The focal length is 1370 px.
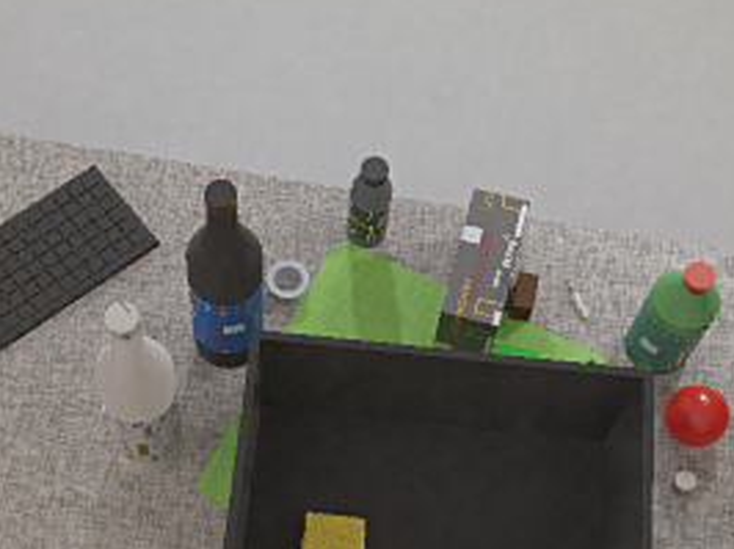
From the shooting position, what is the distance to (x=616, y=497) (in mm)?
1374

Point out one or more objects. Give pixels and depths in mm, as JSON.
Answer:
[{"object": "bottle", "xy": [139, 395], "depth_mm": 1249}, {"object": "box", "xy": [481, 271], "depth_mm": 1450}]

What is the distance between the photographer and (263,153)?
243.8cm

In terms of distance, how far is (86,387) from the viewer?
4.804 ft

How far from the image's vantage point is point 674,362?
4.886 feet

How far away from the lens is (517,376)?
1345 mm

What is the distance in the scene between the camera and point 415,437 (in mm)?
1459

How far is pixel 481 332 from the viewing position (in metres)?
1.441

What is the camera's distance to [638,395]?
1.336 metres
